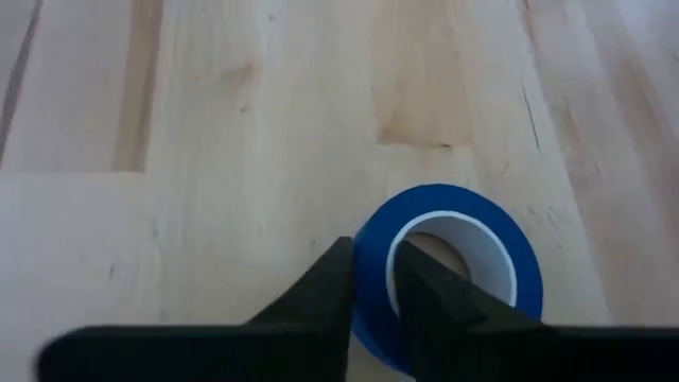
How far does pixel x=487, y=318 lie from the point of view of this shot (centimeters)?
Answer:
~6.0 centimeters
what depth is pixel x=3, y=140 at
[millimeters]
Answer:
~115 millimeters
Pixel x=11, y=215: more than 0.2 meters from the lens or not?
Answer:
Nope
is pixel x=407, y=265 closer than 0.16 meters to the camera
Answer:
Yep
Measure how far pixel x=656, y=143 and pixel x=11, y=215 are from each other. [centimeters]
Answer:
~27.8 centimeters
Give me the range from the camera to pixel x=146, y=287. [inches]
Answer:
~4.3 inches
